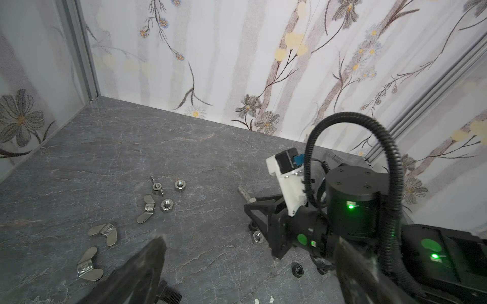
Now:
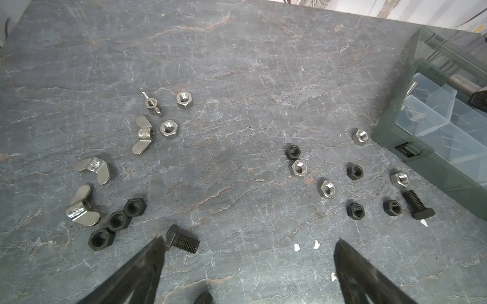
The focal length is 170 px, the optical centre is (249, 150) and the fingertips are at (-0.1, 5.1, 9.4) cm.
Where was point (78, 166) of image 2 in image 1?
[91, 231]
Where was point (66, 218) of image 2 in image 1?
[68, 277]
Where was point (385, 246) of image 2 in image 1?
[321, 300]
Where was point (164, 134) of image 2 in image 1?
[163, 209]
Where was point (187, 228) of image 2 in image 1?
[172, 285]
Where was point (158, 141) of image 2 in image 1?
[157, 214]
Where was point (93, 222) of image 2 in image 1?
[97, 278]
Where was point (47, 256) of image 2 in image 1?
out of view
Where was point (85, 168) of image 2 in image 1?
[98, 232]
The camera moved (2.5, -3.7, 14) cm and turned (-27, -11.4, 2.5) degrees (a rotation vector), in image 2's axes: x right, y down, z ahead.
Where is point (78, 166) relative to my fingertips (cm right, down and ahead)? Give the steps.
Match in image 1: (91, 231)
Lens distortion: small
With the camera's turn undone = (91, 231) rotated by (27, 11.4, -2.5) degrees = (157, 145)
Shift in x = 157 − 78 = 79 px
Pixels from centre = 157 − 249 = -92 px
Depth = (focal length × move right − pixels from centre × move ahead) ÷ shift = (170 × 2.5 − (-92) × 14) ÷ 79 = (425 − (-1288)) ÷ 79 = 1713 ÷ 79 = 21.7 cm
Right of the camera ≈ -21.8 cm
Down from the camera ≈ 1.9 cm
Offset = (right, down, depth) − fingertips = (-21.8, 1.9, 21.7) − (-0.1, 5.1, 9.4) = (-21.7, -3.2, 12.3) cm
Would closing now pinch that exact spot? no
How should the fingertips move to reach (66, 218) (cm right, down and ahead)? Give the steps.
Match in image 1: (68, 277)
Lens distortion: small
With the camera's turn undone = (68, 277) rotated by (27, 11.4, -2.5) degrees = (153, 175)
Shift in x = 153 − 66 = 87 px
Pixels from centre = 153 − 249 = -96 px
Depth = (focal length × move right − pixels from centre × move ahead) ÷ shift = (170 × 2.5 − (-96) × 14) ÷ 87 = (425 − (-1344)) ÷ 87 = 1769 ÷ 87 = 20.3 cm
Right of the camera ≈ -21.9 cm
Down from the camera ≈ 7.6 cm
Offset = (right, down, depth) − fingertips = (-21.9, 7.6, 20.3) − (-0.1, 5.1, 9.4) = (-21.8, 2.5, 10.9) cm
Would closing now pinch that exact spot? no
